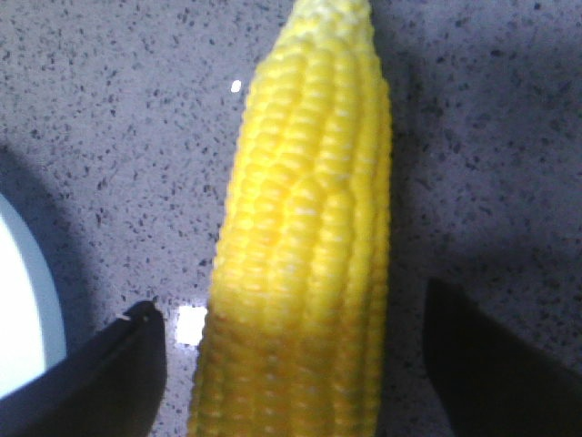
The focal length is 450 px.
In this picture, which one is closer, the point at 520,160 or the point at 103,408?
the point at 103,408

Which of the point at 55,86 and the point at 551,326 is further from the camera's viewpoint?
the point at 55,86

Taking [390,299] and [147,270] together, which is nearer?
[390,299]

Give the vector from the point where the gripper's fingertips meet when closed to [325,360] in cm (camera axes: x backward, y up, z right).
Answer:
(1.7, -0.2, 0.5)

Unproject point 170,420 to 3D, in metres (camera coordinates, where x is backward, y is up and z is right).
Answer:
(-0.155, -0.073, -0.040)

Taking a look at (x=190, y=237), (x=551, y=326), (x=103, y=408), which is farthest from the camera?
(x=190, y=237)

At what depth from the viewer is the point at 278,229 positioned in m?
0.104

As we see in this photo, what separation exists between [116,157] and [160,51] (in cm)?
4.2

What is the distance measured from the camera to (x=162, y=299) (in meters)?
0.159

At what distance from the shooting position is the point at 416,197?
0.456 ft

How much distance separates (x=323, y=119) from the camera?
0.350 ft

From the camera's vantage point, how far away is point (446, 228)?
136mm

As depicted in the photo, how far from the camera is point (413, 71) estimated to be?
142 mm

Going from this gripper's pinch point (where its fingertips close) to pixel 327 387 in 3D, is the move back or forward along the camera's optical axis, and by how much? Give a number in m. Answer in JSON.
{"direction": "back", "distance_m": 0.017}

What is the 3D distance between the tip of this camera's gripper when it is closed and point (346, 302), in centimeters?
2.0

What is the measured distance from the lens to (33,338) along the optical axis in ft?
0.515

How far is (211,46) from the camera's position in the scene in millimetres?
160

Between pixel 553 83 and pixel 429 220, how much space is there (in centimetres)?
5.3

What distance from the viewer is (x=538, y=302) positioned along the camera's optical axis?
0.421 feet

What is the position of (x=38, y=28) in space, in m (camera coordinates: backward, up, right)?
(-0.181, 0.072, -0.100)

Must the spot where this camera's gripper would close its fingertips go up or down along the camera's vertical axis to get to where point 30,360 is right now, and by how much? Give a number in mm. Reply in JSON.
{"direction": "down", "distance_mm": 22}

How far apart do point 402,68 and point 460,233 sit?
55mm

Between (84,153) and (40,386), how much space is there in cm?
11.3

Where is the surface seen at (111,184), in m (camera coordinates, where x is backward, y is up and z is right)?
(-0.167, 0.009, -0.066)

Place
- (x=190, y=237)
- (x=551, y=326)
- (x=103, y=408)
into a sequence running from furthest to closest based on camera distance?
(x=190, y=237)
(x=551, y=326)
(x=103, y=408)

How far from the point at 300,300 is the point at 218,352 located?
0.077ft

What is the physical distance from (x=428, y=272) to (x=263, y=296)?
0.193 feet
